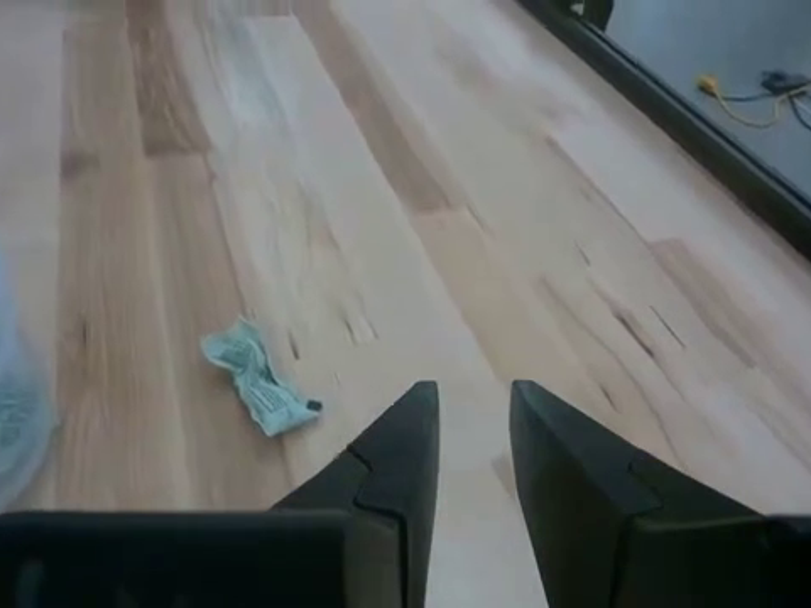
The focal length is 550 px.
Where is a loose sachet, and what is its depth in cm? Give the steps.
Pixel: (261, 380)
Opposite edges: (219, 333), (300, 427)
Size in the image = sqrt((300 - 219)**2 + (427 - 333)**2) = 124 px
Physical size ~ 5.3 cm
Distance from the camera = focal length * physical size / size in the image = 550 * 5.3 / 124 = 23.5 cm
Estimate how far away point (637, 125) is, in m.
0.41
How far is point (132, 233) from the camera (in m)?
0.28
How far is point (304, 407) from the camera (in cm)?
22.0
